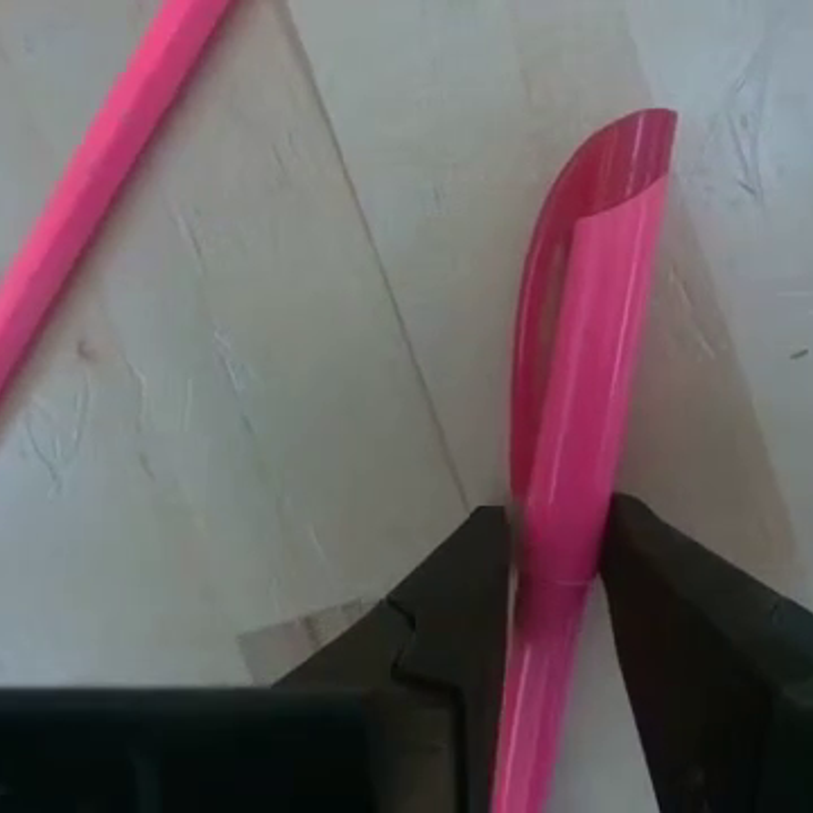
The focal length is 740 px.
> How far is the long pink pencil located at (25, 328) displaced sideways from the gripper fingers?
Left by 7.5 cm.
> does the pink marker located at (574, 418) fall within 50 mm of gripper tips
Yes.
